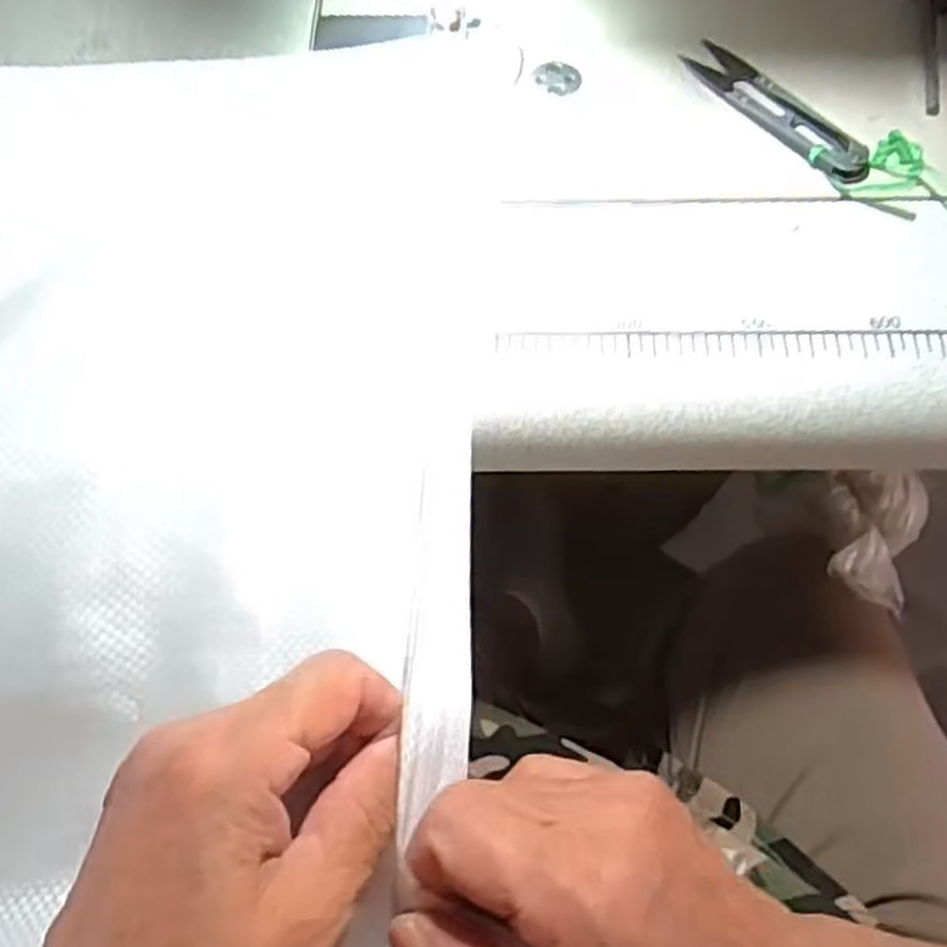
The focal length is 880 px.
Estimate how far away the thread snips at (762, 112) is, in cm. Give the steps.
Endpoints: (685, 56), (863, 180)
True span ≈ 9.5 cm
Apparent span = √((863 - 685)² + (180 - 56)²) = 217 px
Distance = focal length × true span / apparent span = 880 × 9.5 / 217 = 38.5 cm
